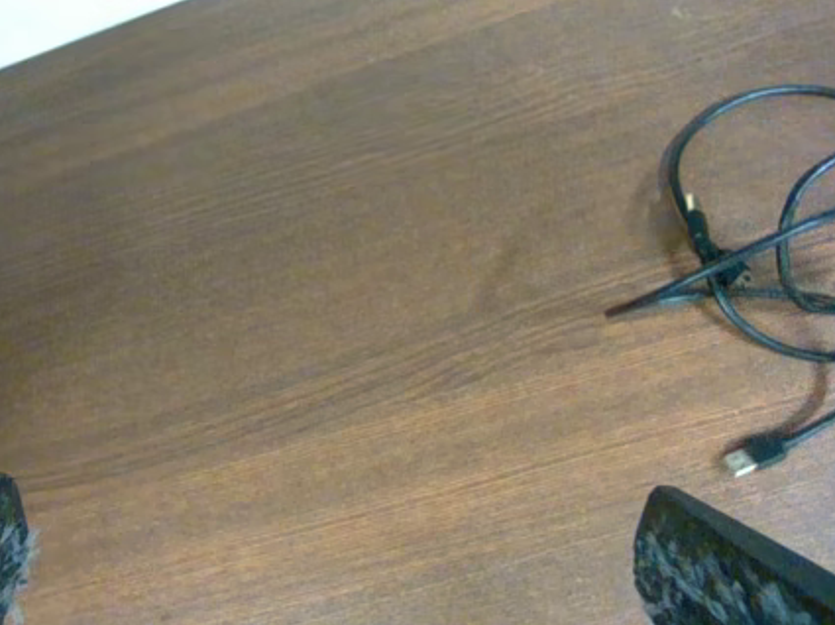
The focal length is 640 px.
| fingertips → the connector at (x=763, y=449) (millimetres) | 371 |
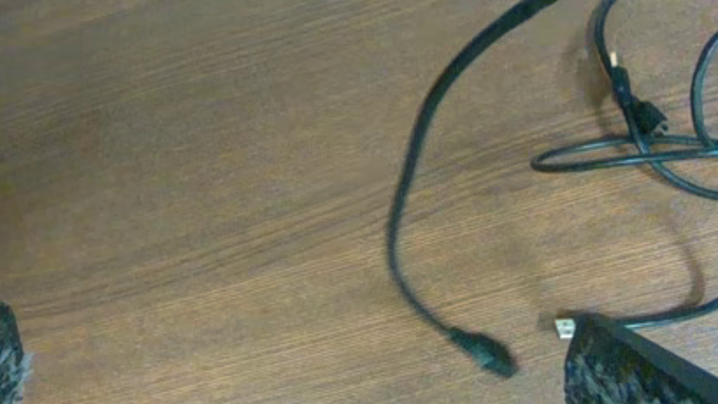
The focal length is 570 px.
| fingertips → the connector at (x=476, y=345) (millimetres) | 323 |
